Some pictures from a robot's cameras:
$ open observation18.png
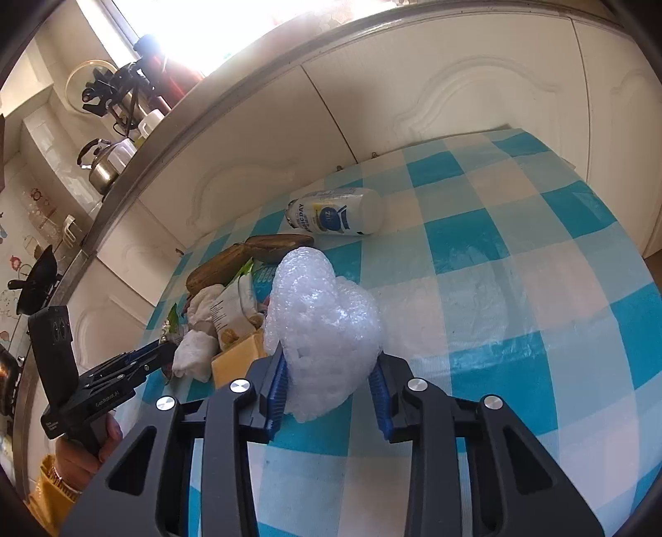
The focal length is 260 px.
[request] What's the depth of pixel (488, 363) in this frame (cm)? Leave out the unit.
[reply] 11.0
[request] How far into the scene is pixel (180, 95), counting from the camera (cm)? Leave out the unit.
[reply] 52.1
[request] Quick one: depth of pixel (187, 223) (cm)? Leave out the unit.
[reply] 43.6
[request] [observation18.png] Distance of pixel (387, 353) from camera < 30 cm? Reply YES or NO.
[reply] YES
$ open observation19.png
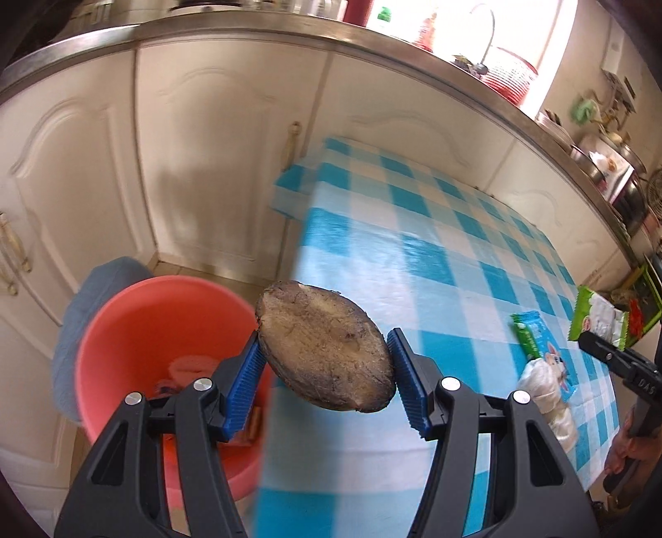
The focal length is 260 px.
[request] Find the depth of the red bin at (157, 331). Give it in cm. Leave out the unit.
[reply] 26.1
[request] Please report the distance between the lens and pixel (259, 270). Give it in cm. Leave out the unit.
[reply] 74.5
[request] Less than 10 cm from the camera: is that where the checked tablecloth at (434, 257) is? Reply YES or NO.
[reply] NO
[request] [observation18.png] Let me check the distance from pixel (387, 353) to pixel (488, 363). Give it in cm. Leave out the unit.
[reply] 6.0
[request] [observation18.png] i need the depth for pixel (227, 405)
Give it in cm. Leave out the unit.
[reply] 6.6
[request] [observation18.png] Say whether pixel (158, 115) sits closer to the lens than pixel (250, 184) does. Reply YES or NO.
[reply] NO
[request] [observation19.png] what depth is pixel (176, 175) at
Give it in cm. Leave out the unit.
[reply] 50.4
